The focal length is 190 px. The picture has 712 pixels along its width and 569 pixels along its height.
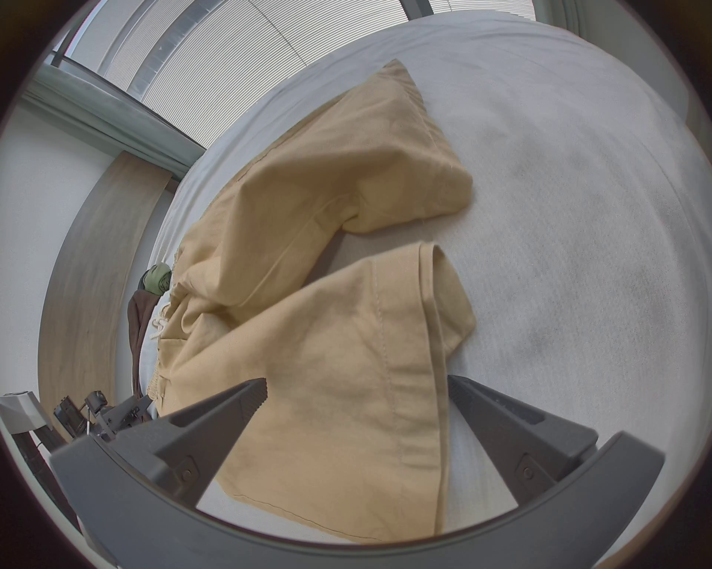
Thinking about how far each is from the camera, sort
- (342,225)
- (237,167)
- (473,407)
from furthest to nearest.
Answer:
1. (237,167)
2. (342,225)
3. (473,407)

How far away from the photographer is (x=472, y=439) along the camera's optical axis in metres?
0.066

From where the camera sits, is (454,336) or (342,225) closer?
(454,336)

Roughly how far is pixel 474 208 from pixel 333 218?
8.1 centimetres

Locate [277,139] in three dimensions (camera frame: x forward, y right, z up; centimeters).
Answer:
(23.4, -11.7, 21.9)

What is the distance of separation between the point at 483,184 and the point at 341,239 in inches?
3.79

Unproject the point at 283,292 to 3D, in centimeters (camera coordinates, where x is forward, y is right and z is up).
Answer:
(10.8, -4.2, -0.4)

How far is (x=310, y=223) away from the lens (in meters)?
0.104

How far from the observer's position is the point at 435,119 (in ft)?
0.386

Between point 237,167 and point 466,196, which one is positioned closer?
point 466,196

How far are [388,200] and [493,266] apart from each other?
62 mm

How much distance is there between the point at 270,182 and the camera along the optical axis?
0.082 meters

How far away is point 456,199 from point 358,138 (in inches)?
2.32

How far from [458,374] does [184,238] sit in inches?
15.32

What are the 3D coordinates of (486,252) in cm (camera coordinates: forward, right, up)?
(8.5, 6.6, 1.6)

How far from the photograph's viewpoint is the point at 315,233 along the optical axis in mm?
108

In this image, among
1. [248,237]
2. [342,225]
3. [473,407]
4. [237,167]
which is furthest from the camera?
[237,167]

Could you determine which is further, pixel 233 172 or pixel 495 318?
pixel 233 172

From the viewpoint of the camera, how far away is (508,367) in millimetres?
68

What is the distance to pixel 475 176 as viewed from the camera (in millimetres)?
94

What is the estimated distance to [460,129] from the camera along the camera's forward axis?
4.14 inches

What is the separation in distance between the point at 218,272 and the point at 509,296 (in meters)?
0.154

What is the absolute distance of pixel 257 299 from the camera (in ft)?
0.345
